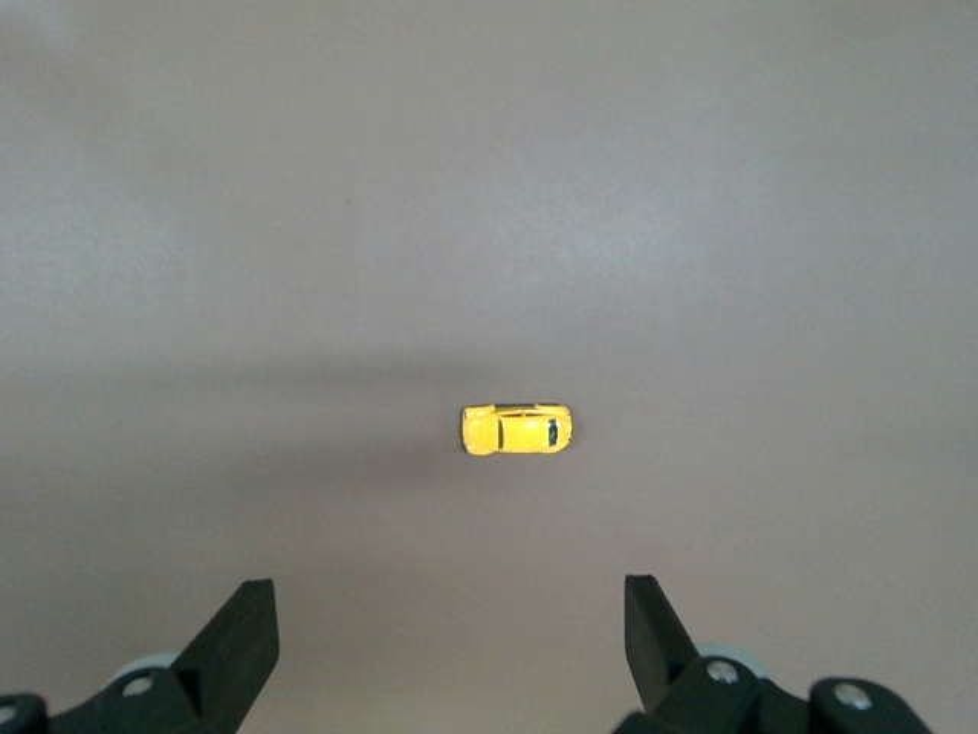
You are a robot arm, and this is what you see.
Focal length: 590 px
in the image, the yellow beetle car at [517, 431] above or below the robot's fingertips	above
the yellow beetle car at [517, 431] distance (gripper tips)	398 millimetres
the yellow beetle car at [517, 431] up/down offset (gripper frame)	45 millimetres down
